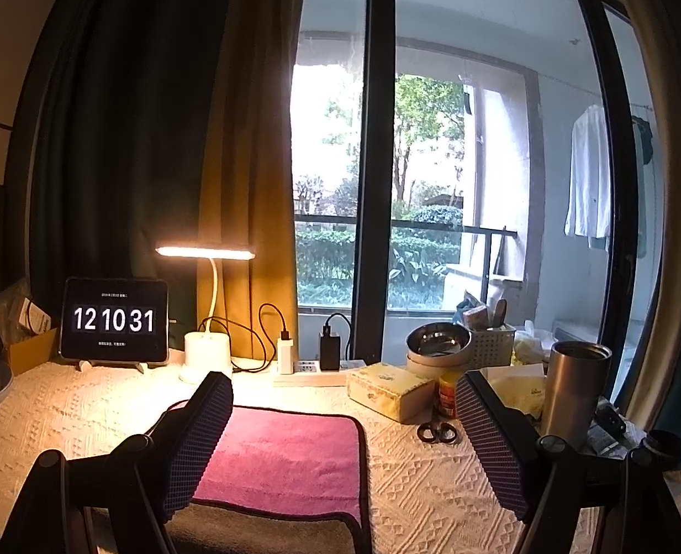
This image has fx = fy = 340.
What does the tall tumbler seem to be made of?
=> It seems to be made of stainless steel.
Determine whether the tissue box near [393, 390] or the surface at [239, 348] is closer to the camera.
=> tissue box near [393, 390]
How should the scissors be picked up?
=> By the handles, blades kept closed
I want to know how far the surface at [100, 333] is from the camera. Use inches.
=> 22.3
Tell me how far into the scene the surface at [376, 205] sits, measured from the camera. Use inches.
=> 30.1
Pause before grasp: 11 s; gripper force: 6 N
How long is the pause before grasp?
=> 11 seconds
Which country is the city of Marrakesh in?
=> Morocco
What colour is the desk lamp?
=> The desk lamp is white.
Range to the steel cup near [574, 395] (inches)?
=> 13.0
